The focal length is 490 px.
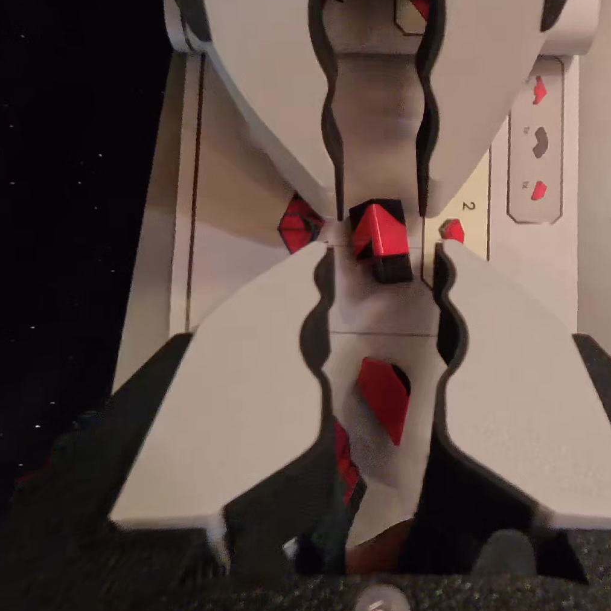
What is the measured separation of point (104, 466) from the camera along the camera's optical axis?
76 millimetres

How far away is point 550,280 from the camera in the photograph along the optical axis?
0.455 ft

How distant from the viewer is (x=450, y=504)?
7.4cm

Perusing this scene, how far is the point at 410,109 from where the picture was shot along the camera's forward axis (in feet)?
0.489

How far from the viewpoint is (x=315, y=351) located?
0.102 m

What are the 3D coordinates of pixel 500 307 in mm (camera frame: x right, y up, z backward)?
(41, 0, -96)

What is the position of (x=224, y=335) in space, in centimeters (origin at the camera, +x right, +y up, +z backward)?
(-1.4, -0.5, -9.7)

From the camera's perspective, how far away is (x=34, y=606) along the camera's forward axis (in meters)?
0.062

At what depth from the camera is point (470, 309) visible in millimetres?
96

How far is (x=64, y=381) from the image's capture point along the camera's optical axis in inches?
9.39

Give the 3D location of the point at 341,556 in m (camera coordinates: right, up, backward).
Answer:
(0.013, -0.074, -0.149)

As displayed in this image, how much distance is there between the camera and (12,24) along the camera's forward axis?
0.661 ft
